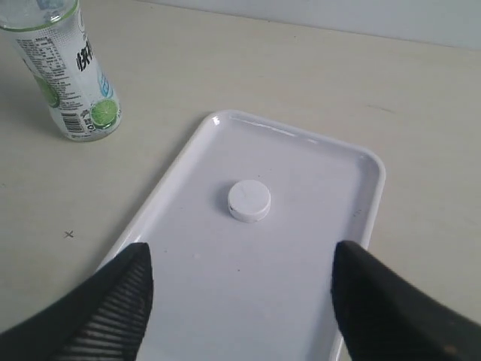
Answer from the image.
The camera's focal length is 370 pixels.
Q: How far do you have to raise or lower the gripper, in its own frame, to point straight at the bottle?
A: 7.1 centimetres up
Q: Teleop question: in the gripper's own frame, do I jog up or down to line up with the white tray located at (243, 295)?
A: down
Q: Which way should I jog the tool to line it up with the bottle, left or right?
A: left
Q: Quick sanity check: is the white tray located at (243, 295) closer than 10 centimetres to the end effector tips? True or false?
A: false
